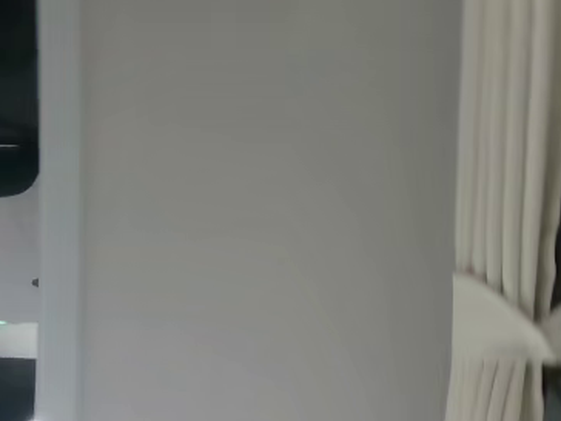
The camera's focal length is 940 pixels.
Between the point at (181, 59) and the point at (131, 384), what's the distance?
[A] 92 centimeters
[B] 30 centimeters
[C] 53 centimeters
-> [C] 53 centimeters
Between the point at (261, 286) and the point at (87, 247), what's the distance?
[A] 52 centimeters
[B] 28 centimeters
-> [B] 28 centimeters
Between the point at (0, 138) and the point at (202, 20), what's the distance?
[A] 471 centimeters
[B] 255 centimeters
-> [B] 255 centimeters
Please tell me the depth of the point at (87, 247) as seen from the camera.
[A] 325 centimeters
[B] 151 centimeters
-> [B] 151 centimeters
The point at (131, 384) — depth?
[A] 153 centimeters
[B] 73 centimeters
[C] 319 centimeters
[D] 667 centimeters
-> [A] 153 centimeters
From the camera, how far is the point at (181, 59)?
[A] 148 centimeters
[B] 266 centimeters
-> [A] 148 centimeters
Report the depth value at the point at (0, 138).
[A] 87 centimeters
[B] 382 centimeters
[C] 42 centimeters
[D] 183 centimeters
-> [B] 382 centimeters
